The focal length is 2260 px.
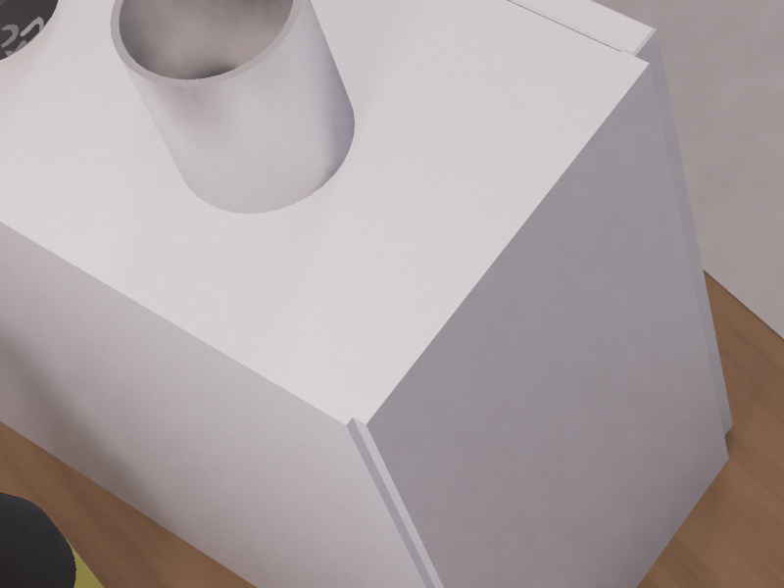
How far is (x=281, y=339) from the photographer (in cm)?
76.6

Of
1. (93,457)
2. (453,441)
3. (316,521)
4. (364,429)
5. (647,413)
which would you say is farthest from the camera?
(93,457)

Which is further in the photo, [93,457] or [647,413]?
[93,457]

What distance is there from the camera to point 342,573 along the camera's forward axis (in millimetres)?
922

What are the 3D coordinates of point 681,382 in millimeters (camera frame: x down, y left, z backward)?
(37, -122, -952)

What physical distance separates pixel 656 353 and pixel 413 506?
16.3 cm

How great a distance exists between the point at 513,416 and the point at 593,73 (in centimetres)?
13.0

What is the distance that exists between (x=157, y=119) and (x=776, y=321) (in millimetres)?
1430

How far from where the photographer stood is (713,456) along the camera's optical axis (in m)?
1.02

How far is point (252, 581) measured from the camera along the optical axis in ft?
3.47

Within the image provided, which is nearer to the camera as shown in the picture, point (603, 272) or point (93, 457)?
point (603, 272)

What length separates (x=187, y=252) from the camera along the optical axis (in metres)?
0.79

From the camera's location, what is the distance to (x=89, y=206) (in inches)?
32.04

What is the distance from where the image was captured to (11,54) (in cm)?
85.2

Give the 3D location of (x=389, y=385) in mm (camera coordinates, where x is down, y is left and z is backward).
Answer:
(30, 1, -747)

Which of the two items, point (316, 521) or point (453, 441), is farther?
point (316, 521)

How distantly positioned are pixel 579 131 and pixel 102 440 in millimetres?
328

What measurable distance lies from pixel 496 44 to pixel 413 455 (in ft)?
0.50

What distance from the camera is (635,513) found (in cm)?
97.6

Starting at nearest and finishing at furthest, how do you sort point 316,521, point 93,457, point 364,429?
point 364,429 → point 316,521 → point 93,457

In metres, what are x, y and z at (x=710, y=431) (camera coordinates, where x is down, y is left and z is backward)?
(0.061, -0.142, -1.008)

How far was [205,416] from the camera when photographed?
85.8 cm

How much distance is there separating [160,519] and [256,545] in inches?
4.23
